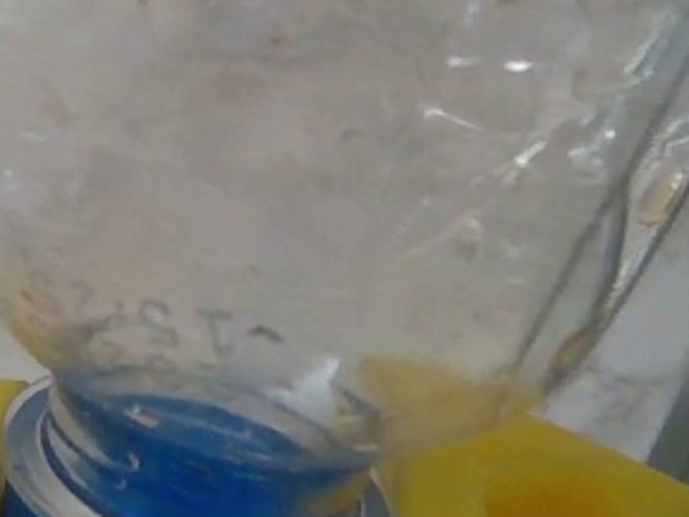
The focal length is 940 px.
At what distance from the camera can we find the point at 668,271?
38.3 centimetres

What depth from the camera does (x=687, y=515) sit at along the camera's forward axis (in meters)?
0.075

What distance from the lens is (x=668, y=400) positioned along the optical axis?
360 millimetres

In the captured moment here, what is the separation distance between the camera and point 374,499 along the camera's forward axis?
0.272ft

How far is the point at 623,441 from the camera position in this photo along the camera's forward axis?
0.345m

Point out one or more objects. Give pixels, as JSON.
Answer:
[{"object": "bottle", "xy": [345, 22]}]
